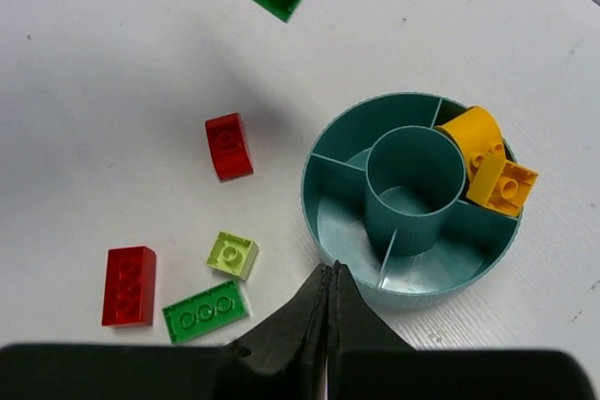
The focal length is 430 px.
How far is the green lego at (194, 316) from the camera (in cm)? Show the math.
Actual span ≈ 6.5 cm
Edge pixels: (168, 327), (241, 297)
Apparent span = sqrt((241 - 168)^2 + (327 - 297)^2) = 79 px
Depth = focal length * actual span / apparent span = 430 * 6.5 / 79 = 35.4 cm
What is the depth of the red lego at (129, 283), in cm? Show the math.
Actual span ≈ 6.4 cm
Edge pixels: (127, 325), (131, 247)
Apparent span = sqrt((131 - 127)^2 + (325 - 247)^2) = 78 px
Depth = focal length * actual span / apparent span = 430 * 6.4 / 78 = 35.3 cm
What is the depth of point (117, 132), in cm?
42.0
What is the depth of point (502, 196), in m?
0.270
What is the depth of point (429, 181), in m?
0.327
